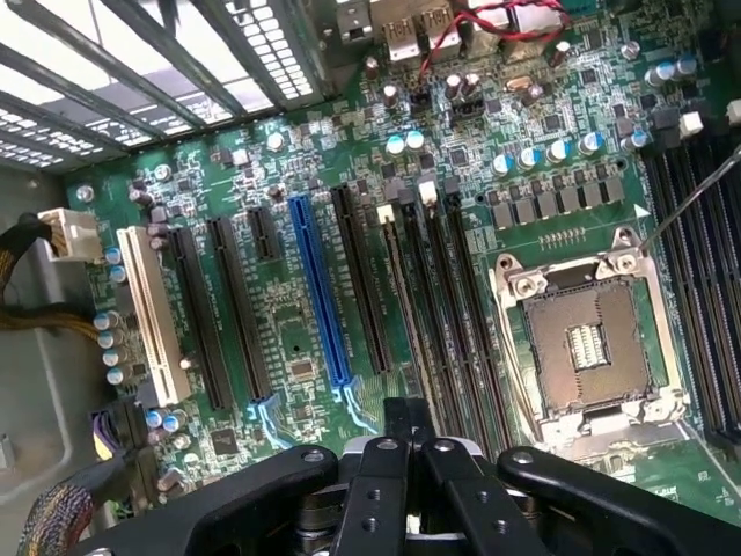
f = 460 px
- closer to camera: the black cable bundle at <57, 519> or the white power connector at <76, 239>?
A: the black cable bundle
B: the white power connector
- A: the black cable bundle
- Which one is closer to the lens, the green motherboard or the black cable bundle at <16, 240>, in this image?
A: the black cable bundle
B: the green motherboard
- A: the black cable bundle
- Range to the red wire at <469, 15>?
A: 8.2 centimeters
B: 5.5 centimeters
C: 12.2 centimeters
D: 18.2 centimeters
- D: 18.2 centimeters
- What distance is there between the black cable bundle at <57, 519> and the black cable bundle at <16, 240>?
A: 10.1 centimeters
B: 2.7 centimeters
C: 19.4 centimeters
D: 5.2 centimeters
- A: 10.1 centimeters
